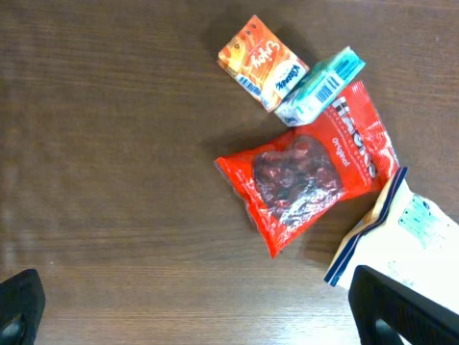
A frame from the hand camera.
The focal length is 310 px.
The remaining forward travel before the fingers are even with the red pouch @ (327,163) is 201mm.
The lateral offset of the red pouch @ (327,163) from the gripper fingertips is 123mm to the right.
